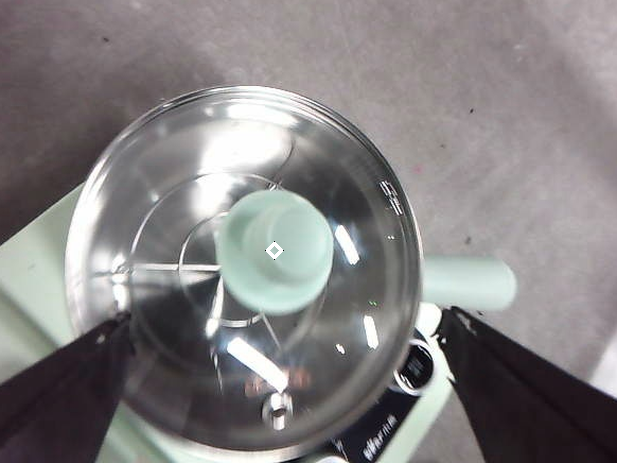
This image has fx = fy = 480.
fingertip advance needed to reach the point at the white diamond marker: 47 mm.
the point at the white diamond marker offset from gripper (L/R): 7 mm to the left.
